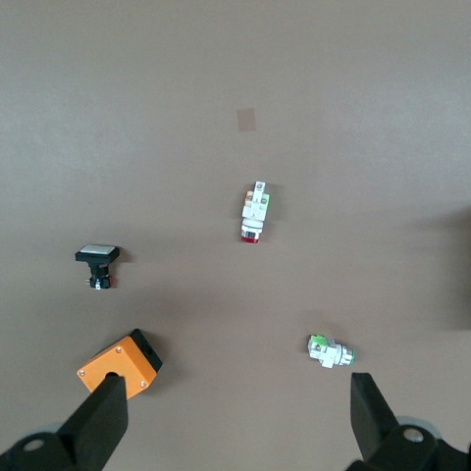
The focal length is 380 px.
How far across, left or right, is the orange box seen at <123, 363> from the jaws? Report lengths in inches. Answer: Just about 7.2 inches to the left.
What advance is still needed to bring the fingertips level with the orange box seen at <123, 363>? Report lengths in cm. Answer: 34.0 centimetres.
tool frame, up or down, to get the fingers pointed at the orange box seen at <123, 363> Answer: Go down.
